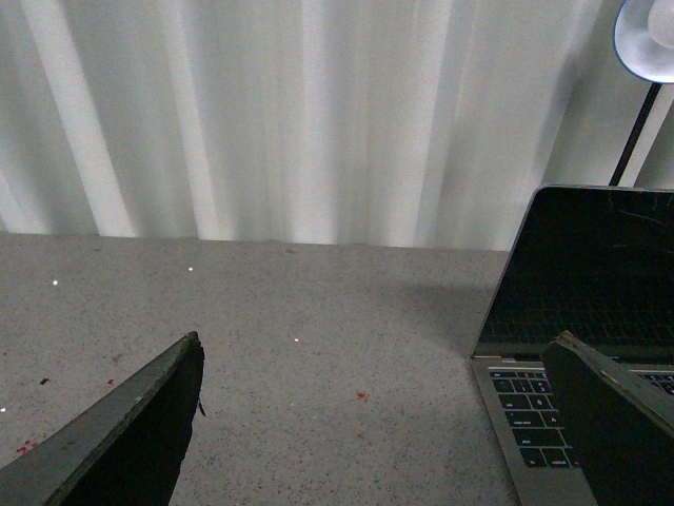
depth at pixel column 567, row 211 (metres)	0.323
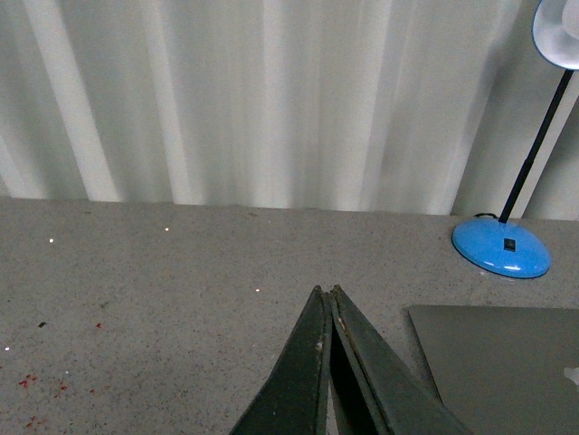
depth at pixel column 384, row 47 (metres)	0.487
